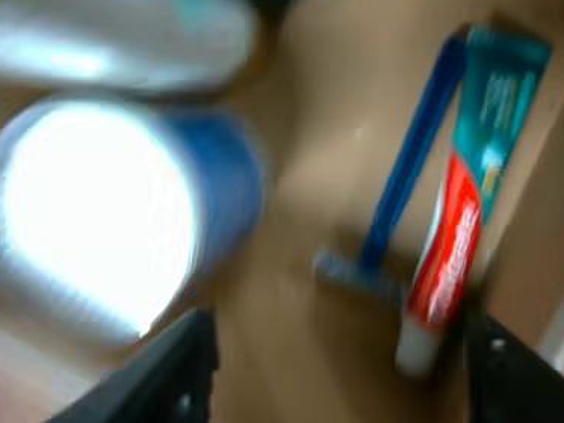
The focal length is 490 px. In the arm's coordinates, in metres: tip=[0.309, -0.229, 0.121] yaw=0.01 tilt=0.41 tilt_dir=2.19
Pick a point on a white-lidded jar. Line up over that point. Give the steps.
White-lidded jar: pixel (108, 219)
Going straight down, the gripper lands at: (409, 200)
Gap right in the picture ≈ -0.091 m
Gap up in the picture ≈ 0.005 m, after correcting for the viewing angle (in raw pixels, the point is below the landing spot)
Picture right, in the arm's axes = (cos(yaw), sin(yaw)) = (cos(0.01), sin(0.01)) = (1.000, 0.010)
Picture up, in the arm's axes = (-sin(yaw), cos(yaw)) = (-0.010, 1.000)
Move = gap right * picture right + gap up * picture up = -0.091 * (1.000, 0.010) + 0.005 * (-0.010, 1.000) = (-0.091, 0.004) m
Goal = tip + move = (0.309, -0.229) + (-0.091, 0.004) = (0.218, -0.225) m
Length of the move = sqrt((-0.091)^2 + 0.004^2) = 0.091 m
Lined up already (within 0.02 m)? 0.091 >= 0.02, so no
